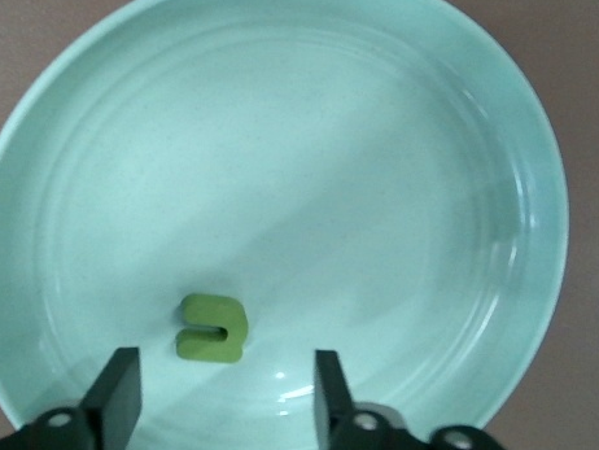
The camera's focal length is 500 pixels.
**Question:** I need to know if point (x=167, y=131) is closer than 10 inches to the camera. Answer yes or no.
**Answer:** yes

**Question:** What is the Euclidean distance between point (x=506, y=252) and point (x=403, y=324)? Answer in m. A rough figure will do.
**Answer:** Roughly 0.05 metres.

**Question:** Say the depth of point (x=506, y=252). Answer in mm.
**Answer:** Roughly 193 millimetres.

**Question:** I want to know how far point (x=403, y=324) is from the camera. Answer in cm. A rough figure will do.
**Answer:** About 20 centimetres.

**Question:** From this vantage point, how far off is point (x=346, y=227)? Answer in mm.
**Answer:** The depth is 185 millimetres.

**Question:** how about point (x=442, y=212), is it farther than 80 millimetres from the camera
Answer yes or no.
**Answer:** yes

